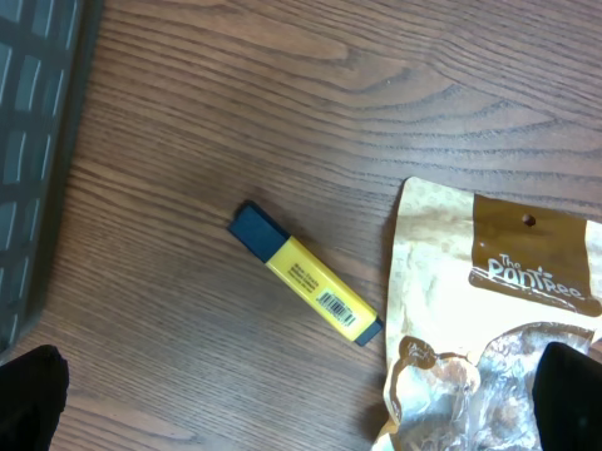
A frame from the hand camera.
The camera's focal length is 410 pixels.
The yellow highlighter is approximately 1 inch in width.
End to end, the yellow highlighter spans about 5 inches.
Straight-line distance, the yellow highlighter located at (x=265, y=238) to the crinkled paper-and-foil snack bag located at (x=519, y=277): 6 inches.
